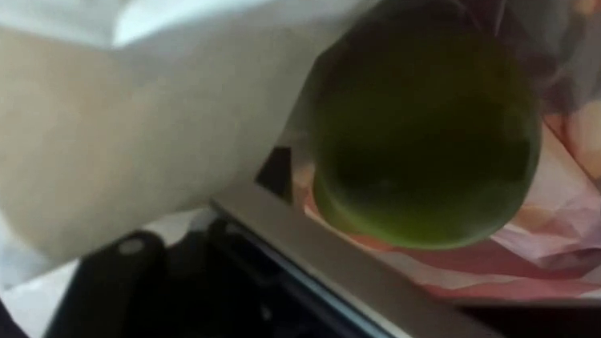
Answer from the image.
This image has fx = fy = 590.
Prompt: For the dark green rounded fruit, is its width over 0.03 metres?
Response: yes

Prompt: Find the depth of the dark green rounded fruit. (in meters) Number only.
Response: 0.144

